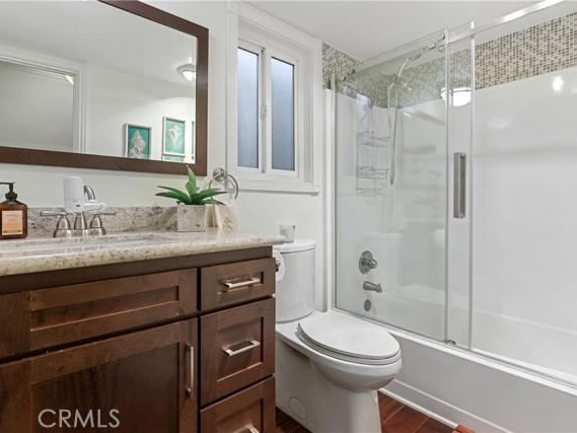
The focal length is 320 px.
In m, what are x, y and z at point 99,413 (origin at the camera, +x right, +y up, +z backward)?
(-0.44, -0.45, -0.74)

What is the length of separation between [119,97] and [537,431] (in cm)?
222

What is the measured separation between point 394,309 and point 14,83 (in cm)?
213

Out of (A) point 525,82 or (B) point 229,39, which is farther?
(A) point 525,82

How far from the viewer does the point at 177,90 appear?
4.88ft

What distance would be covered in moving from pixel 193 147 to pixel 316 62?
3.69ft

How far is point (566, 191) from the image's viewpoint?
1917 millimetres

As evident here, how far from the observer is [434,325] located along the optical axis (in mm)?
1804

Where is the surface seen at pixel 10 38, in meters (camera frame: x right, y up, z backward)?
(-0.97, 0.62, -1.11)

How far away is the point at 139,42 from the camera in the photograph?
1396mm

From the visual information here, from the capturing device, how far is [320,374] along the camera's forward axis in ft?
4.86

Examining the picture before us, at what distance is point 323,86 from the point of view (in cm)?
221

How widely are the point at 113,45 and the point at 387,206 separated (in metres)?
1.73

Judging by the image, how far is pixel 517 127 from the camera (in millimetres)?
2070

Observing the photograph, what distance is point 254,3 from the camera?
70.6 inches

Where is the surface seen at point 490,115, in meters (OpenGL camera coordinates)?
(1.33, 0.67, -2.18)

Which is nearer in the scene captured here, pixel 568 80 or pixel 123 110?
pixel 123 110

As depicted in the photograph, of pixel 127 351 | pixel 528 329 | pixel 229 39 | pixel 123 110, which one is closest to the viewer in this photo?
pixel 127 351

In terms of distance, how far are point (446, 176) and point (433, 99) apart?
46 cm

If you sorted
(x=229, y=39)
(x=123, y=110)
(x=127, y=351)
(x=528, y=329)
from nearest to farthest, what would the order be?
(x=127, y=351) < (x=123, y=110) < (x=229, y=39) < (x=528, y=329)

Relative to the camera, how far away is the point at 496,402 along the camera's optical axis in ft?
4.81

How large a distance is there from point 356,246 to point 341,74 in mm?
1215
